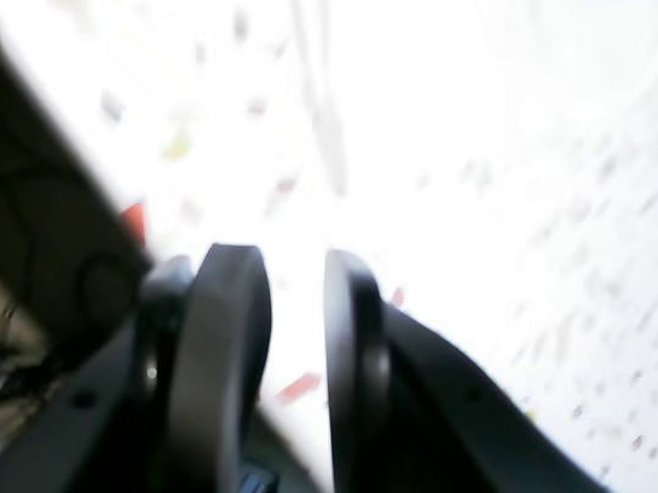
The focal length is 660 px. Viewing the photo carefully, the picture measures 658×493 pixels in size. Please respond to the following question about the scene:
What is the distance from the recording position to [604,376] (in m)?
0.396

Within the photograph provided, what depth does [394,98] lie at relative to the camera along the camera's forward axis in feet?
0.917

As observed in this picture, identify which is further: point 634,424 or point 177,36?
point 634,424

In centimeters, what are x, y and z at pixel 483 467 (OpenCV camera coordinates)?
(1.6, 2.3, 6.7)

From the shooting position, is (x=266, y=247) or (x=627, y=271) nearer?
(x=266, y=247)

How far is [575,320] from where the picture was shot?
1.221 feet

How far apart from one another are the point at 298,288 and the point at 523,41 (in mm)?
180

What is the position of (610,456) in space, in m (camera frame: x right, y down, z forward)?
(0.168, 0.127, 0.402)

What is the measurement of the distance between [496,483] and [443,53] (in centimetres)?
25.9

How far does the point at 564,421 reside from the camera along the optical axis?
36.5cm

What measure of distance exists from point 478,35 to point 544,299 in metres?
0.135

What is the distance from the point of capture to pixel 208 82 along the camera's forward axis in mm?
221

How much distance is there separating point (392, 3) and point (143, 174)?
13.4 cm

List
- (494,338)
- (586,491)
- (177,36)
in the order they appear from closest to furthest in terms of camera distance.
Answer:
1. (586,491)
2. (177,36)
3. (494,338)

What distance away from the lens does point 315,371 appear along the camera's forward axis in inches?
9.78

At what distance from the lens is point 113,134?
198 millimetres

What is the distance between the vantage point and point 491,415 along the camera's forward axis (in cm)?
7.6

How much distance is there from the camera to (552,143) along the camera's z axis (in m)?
0.356

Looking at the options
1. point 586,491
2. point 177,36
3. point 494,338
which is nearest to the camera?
point 586,491

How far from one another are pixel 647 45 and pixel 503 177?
15.9 cm

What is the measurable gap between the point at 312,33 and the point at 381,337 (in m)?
0.186

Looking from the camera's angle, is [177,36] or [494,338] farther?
[494,338]

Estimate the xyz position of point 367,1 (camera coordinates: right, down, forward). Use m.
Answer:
(0.014, -0.094, 0.269)
